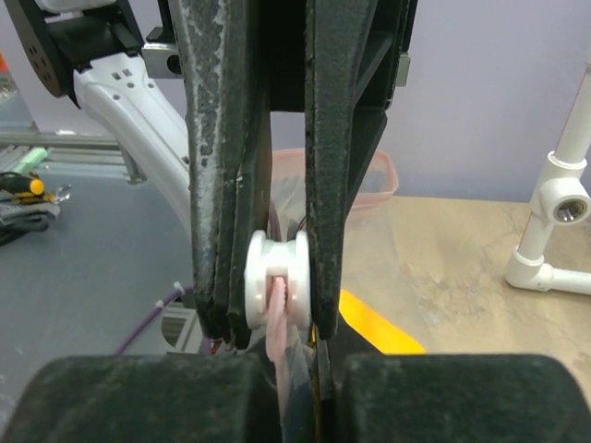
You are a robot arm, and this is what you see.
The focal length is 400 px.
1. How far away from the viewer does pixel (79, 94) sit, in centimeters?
Somewhere near 37.6 centimeters.
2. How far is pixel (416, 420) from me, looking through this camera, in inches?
Around 1.2 inches.
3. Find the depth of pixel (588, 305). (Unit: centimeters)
43.8 centimeters or so.
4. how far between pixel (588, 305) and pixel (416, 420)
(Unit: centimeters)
~53.1 centimeters
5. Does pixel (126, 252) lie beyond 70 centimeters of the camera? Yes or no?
no
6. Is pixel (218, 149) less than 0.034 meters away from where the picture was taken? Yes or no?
no
